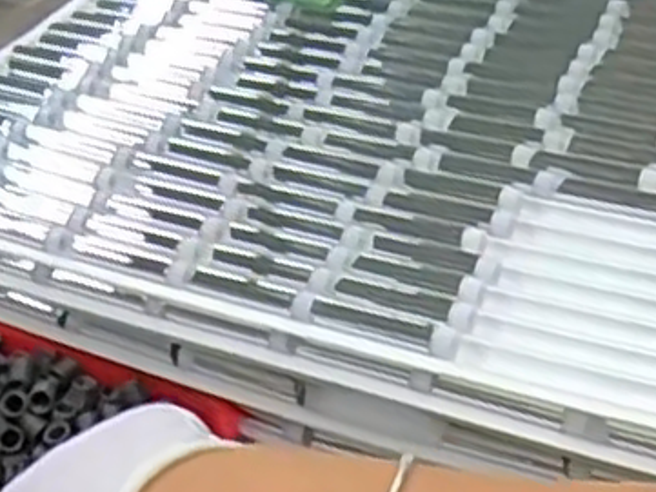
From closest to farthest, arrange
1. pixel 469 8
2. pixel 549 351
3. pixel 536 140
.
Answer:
pixel 549 351 → pixel 536 140 → pixel 469 8

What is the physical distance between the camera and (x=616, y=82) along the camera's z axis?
0.60 metres

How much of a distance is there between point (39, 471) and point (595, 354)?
223mm

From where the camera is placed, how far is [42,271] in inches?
21.31

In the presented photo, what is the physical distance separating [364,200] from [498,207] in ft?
0.22

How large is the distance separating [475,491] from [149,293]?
211 millimetres

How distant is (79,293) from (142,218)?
4.8 centimetres

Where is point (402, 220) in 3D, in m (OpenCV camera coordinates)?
(0.036, -0.012, 0.530)

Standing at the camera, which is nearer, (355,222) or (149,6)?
(355,222)

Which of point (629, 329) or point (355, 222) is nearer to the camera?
point (629, 329)

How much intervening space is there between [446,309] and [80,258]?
0.17 metres

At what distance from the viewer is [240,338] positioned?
0.49 metres

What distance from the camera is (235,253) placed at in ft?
1.70

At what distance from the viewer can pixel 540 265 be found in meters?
0.51

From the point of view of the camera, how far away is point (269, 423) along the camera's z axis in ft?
1.72

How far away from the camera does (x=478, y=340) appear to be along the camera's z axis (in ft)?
1.52

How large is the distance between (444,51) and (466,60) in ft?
0.08

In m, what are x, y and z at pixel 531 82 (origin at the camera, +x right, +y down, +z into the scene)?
(0.113, -0.090, 0.607)

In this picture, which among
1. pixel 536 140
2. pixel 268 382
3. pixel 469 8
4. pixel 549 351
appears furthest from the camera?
pixel 469 8

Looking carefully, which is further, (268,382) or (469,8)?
(469,8)

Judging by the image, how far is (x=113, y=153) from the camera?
59.6 cm

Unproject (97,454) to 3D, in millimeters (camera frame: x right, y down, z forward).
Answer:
(-84, 76, 416)

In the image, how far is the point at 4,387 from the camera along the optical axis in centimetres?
53.2
